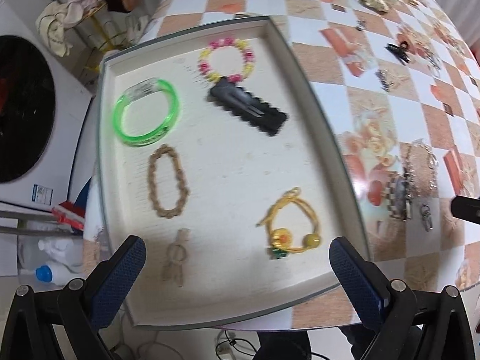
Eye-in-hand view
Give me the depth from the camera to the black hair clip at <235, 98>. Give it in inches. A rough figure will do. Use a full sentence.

Relative to the camera, the black hair clip at <235, 98> sits at a depth of 8 inches.

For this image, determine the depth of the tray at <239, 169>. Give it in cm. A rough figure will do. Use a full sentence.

From the lens, the tray at <239, 169> is about 20 centimeters away.

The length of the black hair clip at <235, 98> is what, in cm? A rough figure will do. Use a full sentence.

End to end, the black hair clip at <235, 98> spans about 8 centimeters.

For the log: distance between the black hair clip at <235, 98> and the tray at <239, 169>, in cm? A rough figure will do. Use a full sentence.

distance from the black hair clip at <235, 98> to the tray at <239, 169> is roughly 7 centimeters

